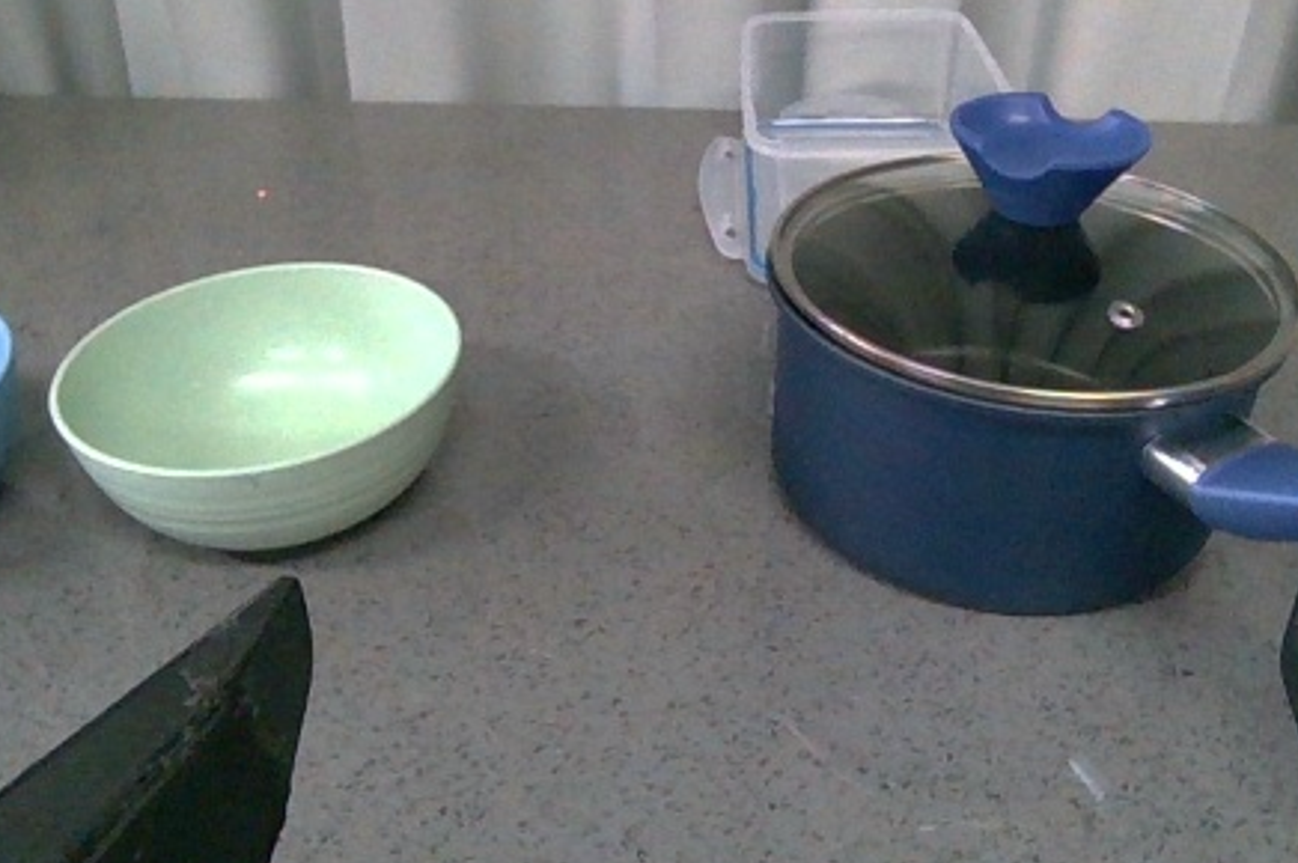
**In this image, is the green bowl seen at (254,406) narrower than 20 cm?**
Yes

